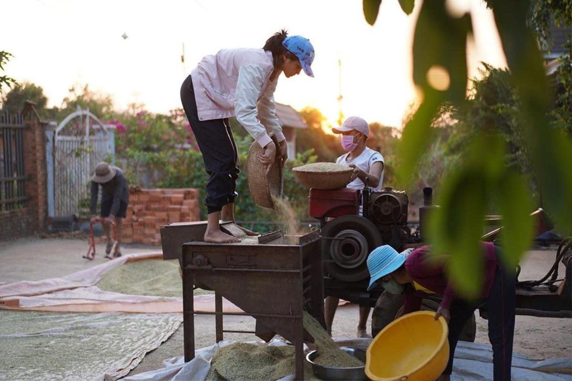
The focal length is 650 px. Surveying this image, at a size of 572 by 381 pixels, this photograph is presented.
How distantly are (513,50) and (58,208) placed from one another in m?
13.6

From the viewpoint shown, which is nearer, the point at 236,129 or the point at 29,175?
the point at 29,175

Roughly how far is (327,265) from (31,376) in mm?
2159

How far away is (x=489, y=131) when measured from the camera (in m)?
0.66

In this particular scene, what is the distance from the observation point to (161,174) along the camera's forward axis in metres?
13.7

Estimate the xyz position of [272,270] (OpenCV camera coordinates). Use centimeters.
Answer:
(-8, 47, 380)

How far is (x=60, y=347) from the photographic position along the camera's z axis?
16.4 feet

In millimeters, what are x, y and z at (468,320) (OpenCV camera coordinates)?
(1334, 948, 4730)

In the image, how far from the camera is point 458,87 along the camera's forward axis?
2.03 ft

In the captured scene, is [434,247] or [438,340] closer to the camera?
[434,247]

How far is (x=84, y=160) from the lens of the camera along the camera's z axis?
45.2 feet

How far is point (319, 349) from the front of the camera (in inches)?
160

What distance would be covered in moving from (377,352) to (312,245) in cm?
85

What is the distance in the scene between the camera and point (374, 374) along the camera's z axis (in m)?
3.72

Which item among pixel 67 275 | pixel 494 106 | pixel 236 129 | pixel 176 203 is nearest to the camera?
pixel 494 106

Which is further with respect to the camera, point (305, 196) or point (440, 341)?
point (305, 196)

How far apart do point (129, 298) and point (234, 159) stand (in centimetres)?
307

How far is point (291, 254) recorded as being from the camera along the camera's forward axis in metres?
3.77

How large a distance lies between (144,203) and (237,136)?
12.4 ft

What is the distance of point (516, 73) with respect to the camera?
0.59 meters

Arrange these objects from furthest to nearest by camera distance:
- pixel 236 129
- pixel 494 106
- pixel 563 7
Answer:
1. pixel 236 129
2. pixel 563 7
3. pixel 494 106

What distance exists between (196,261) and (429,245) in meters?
3.35

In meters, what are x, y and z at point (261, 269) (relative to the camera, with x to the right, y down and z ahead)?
(-0.14, 0.47, 3.84)
